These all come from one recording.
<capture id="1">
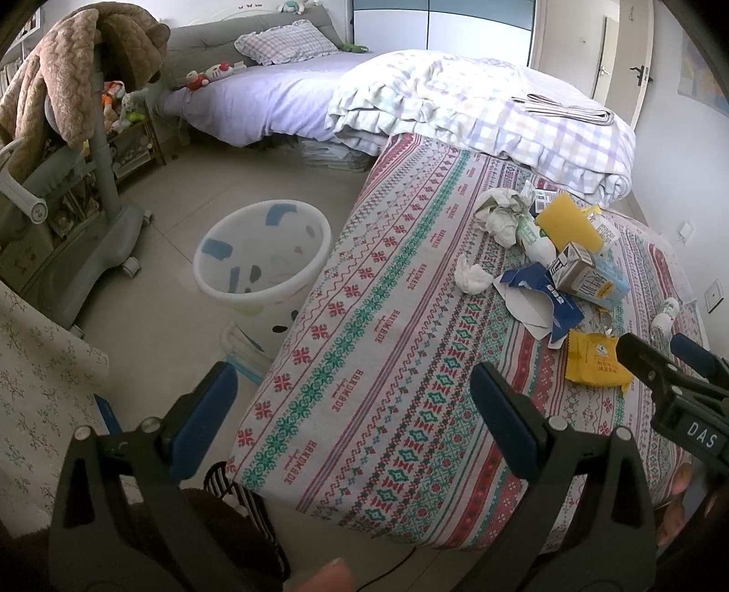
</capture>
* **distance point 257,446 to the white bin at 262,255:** 328 millimeters
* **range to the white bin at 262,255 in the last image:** 449 millimeters
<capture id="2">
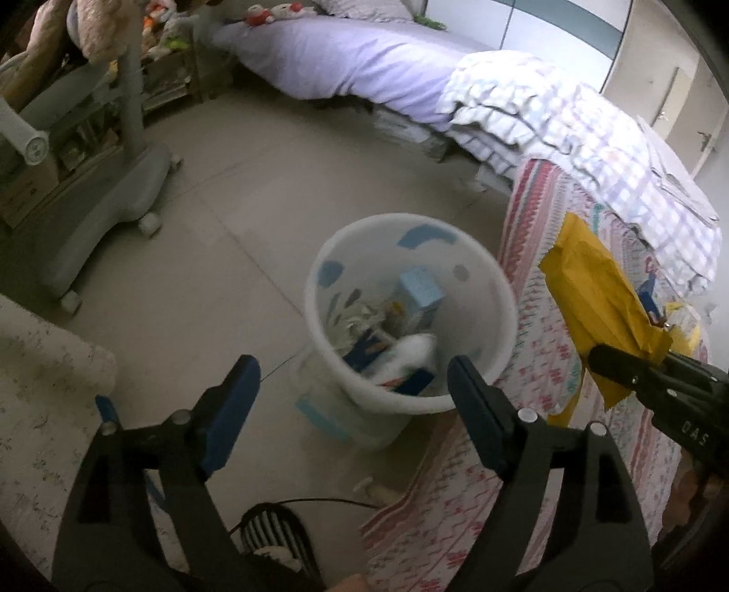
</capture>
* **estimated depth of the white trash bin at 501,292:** 232 millimeters
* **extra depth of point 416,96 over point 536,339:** 329 millimeters
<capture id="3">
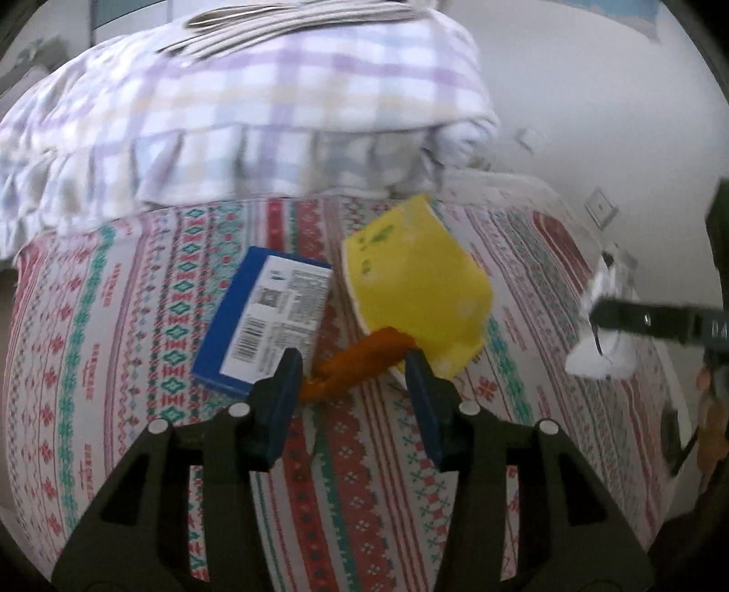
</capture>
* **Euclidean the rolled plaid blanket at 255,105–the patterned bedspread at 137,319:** 167 millimeters
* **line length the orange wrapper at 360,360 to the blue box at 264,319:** 56 millimeters
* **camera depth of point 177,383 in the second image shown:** 427 millimeters
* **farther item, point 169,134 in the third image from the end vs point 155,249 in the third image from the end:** Point 169,134 in the third image from the end
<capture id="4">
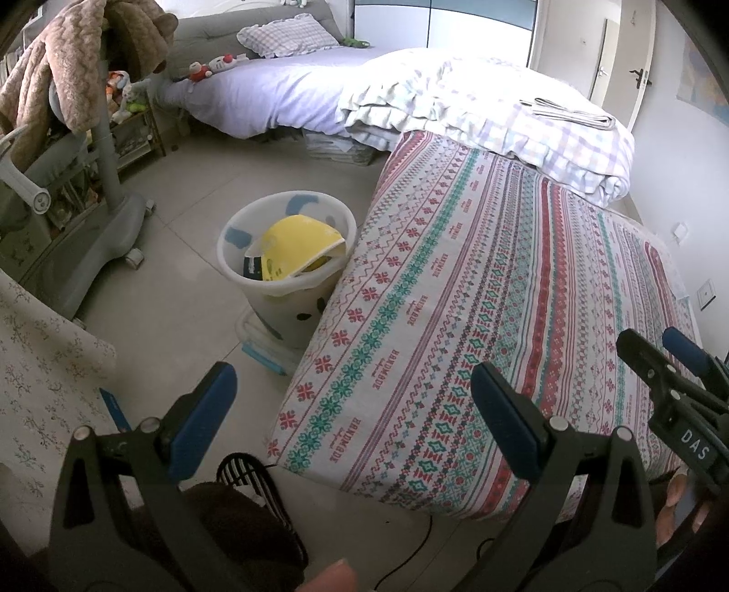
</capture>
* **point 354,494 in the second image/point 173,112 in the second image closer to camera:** Point 354,494 in the second image
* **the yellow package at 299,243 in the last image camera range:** 298 millimeters
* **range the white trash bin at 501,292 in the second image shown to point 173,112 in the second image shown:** 1557 millimeters
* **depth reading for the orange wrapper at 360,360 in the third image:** 124 millimeters
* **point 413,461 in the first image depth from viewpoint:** 176 millimeters
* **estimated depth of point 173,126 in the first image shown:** 1198 millimeters
